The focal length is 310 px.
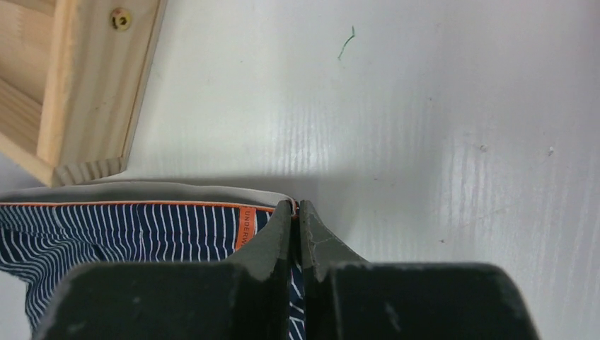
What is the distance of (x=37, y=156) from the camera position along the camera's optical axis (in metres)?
0.181

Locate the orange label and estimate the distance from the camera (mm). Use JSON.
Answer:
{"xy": [245, 227], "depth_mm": 185}

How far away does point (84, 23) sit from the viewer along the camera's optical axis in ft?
0.505

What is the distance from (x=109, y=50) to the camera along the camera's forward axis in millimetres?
172

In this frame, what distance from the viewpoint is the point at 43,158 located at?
0.587ft

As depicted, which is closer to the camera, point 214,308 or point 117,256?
point 214,308

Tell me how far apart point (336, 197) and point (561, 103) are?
11.0 cm

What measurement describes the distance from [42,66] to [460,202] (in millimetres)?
306

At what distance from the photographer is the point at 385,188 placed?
0.533 ft

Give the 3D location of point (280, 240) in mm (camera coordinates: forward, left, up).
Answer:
(94, 6, -21)

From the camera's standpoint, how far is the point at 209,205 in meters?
0.189

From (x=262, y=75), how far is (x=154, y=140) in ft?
0.313

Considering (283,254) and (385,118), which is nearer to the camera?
(283,254)

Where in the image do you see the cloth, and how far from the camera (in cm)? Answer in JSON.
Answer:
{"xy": [127, 227], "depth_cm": 22.1}

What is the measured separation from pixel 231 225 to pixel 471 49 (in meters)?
0.158

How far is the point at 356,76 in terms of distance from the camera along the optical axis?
15.8 centimetres

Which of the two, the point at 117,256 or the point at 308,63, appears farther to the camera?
the point at 117,256

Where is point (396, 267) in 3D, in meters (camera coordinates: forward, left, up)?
(0.034, -0.011, -0.011)

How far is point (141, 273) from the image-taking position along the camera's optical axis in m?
0.034
